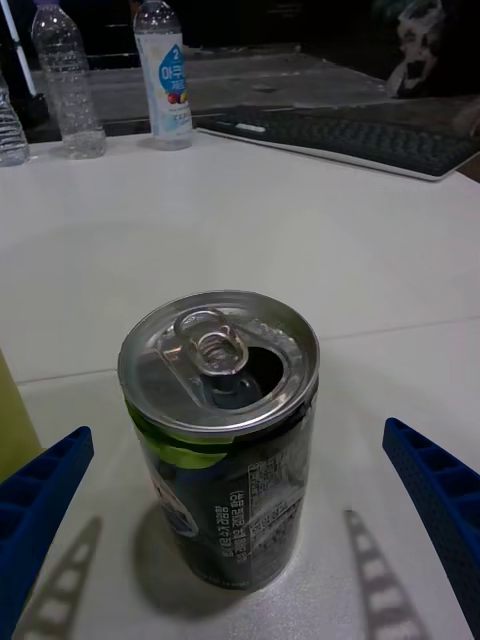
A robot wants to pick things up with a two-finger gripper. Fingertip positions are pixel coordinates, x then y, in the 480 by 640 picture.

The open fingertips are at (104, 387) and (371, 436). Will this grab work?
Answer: Yes

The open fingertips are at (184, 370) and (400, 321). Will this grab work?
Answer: No

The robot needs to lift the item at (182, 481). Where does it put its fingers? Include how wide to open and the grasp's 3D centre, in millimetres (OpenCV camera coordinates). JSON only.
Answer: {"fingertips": [[104, 431], [345, 405]], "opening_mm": 76, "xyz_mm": [-3, 30, 124]}

